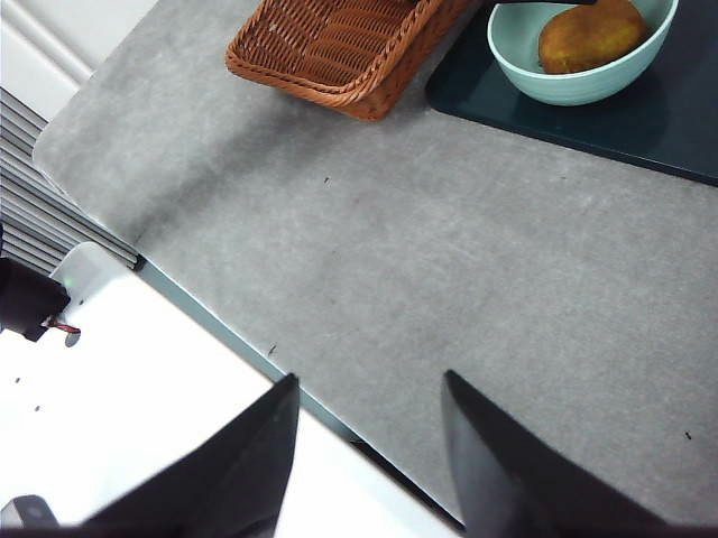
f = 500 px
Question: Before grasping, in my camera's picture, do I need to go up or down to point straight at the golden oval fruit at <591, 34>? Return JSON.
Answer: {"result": "up"}

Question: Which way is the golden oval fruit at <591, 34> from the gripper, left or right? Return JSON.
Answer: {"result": "right"}

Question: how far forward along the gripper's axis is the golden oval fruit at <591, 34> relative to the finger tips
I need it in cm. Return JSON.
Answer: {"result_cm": 27}

